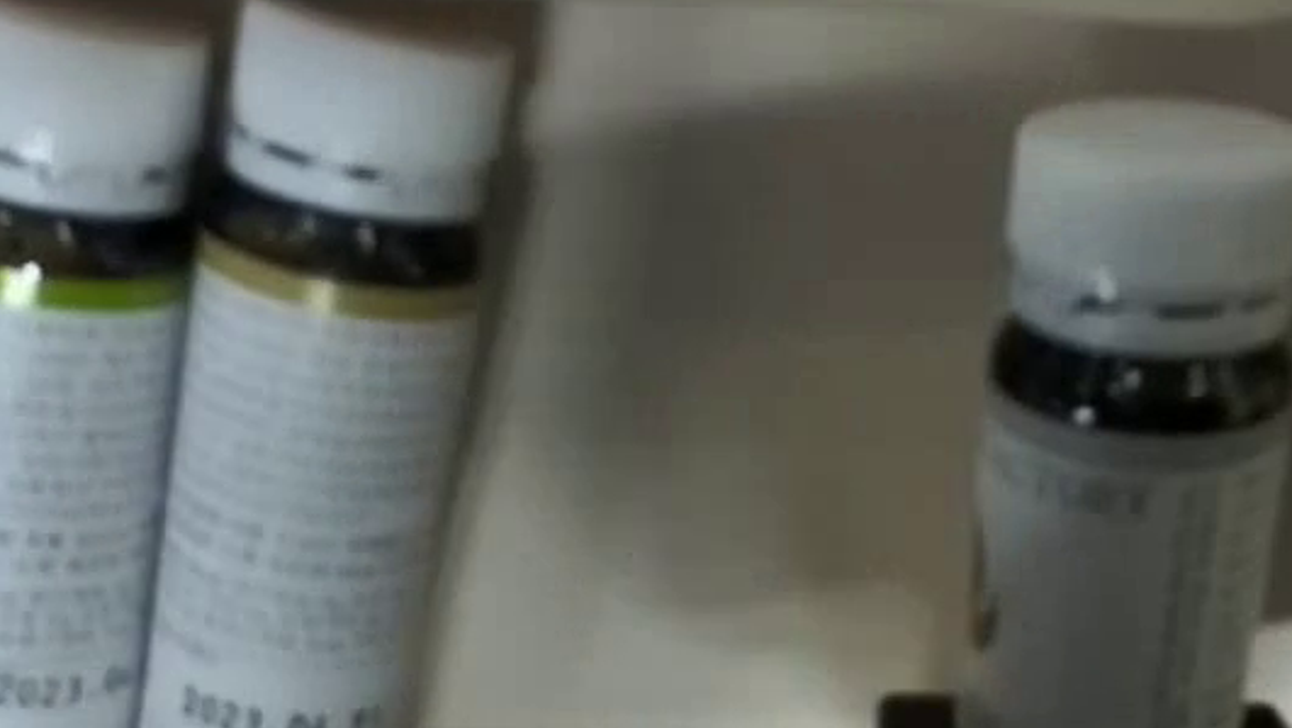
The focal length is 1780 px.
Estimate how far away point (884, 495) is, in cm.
17.7
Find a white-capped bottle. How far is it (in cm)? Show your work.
Pixel: (1137, 541)
Edge pixels: (973, 550), (1269, 581)
Size in the image = sqrt((1269 - 973)**2 + (581 - 550)**2) = 298 px
True size ~ 2.4 cm
Depth = focal length * true size / size in the image = 1780 * 2.4 / 298 = 14.3 cm
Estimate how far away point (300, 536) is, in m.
0.159
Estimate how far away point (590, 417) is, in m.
0.173
